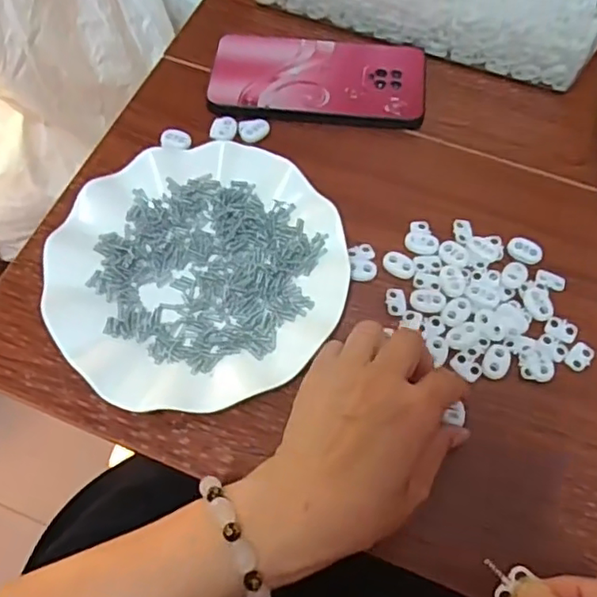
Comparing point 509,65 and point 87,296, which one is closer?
point 87,296

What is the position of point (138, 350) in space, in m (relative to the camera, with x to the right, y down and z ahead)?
(-0.096, 0.031, 0.363)

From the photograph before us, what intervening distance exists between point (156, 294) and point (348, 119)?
0.196 metres

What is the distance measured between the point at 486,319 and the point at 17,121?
603 millimetres

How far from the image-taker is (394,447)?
0.278m

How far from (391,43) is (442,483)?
1.123ft

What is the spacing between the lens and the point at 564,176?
1.414 ft

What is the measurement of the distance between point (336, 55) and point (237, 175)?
14.2 centimetres

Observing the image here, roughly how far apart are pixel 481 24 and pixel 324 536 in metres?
0.382

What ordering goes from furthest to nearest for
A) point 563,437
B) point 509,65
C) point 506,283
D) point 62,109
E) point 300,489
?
1. point 62,109
2. point 509,65
3. point 506,283
4. point 563,437
5. point 300,489

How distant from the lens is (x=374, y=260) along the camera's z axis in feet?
1.315

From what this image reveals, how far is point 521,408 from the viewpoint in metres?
0.357

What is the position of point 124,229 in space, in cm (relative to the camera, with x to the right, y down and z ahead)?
(-11.5, -4.6, 40.1)

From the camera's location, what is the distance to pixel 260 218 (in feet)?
1.332

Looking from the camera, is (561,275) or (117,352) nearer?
(117,352)

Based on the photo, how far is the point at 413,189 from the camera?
0.428 metres

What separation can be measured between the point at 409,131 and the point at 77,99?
0.440m

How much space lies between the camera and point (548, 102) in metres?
0.474

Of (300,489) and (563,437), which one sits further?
(563,437)

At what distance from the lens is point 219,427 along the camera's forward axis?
35.9cm

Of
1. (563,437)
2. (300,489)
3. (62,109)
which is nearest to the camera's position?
(300,489)

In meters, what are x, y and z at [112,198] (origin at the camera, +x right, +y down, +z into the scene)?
(-0.125, -0.067, 0.405)

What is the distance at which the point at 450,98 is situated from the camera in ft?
1.564
